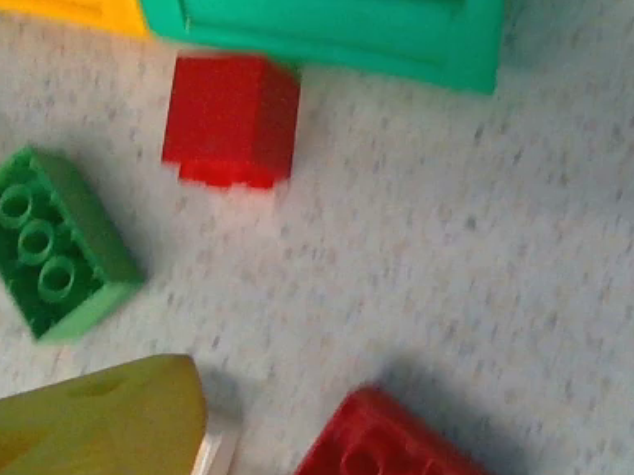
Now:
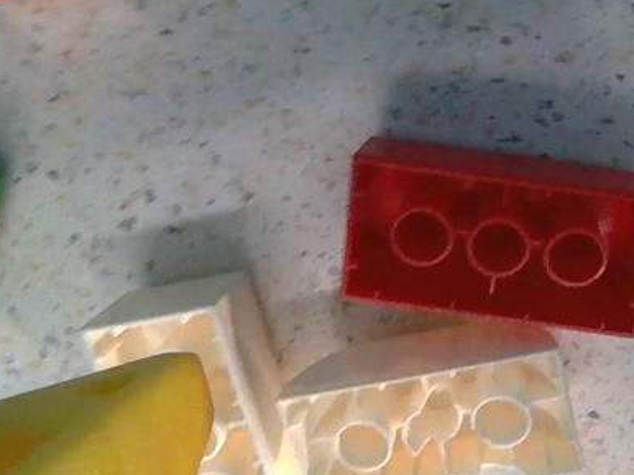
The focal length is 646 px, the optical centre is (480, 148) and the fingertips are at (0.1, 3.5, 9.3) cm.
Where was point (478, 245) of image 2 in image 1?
out of view
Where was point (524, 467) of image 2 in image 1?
out of view
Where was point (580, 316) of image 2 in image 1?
out of view
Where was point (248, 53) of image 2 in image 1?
[327, 289]
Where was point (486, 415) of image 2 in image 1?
out of view
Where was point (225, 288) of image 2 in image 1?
[224, 428]
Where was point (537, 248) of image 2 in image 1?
out of view
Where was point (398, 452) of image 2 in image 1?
out of view
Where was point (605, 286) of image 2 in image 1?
out of view
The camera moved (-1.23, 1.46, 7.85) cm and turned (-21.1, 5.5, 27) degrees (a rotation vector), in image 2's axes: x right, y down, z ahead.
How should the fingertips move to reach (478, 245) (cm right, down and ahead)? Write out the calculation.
Match in image 1: out of view, so can't triangulate
Depth by eye ~ 13.8 cm
Right of the camera = (x - centre x) * depth / focal length = (478 - 480) * 13.8 / 646 = 0.0 cm
Down from the camera = (y - centre y) * depth / focal length = (245 - 148) * 13.8 / 646 = 2.1 cm
From the fingertips = (right, down, depth) - fingertips = (0.0, 2.1, 13.8) - (0.1, 3.5, 9.3) = (-0.1, -1.4, 4.5) cm
Between the fingers? no
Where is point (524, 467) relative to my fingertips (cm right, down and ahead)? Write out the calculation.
Match in image 1: out of view, so can't triangulate
Depth by eye ~ 14.6 cm
Right of the camera = (x - centre x) * depth / focal length = (524 - 480) * 14.6 / 646 = 1.0 cm
Down from the camera = (y - centre y) * depth / focal length = (467 - 148) * 14.6 / 646 = 7.2 cm
From the fingertips = (right, down, depth) - fingertips = (1.0, 7.2, 14.6) - (0.1, 3.5, 9.3) = (0.9, 3.7, 5.3) cm
Between the fingers? no
